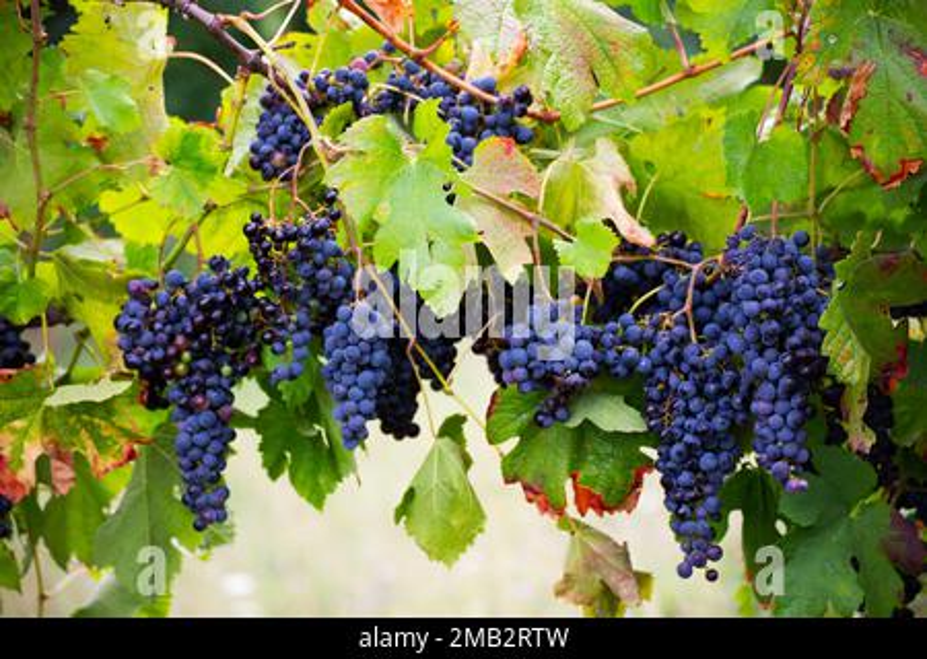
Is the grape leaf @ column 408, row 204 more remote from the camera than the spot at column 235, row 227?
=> no
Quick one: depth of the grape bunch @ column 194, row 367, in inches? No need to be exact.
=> I'd estimate 54 inches.
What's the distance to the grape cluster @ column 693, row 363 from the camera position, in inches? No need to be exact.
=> I'd say 52 inches.
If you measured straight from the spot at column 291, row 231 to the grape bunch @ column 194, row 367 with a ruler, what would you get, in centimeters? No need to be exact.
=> Estimated: 13 centimeters.
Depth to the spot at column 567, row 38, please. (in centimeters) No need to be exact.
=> Roughly 132 centimeters from the viewpoint.
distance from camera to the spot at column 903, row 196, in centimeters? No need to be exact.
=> Estimated at 136 centimeters.
